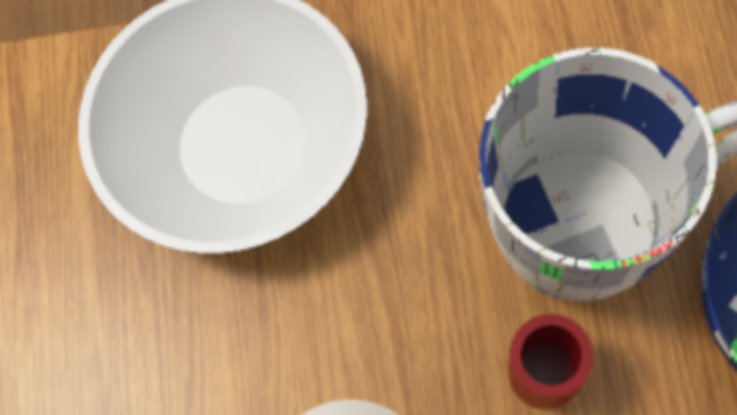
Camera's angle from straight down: 19°
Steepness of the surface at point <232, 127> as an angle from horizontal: 0°
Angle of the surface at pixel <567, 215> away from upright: 90°
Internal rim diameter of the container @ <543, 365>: 0.026 metres
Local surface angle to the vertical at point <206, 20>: 36°
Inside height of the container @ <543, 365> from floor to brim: 0.047 metres
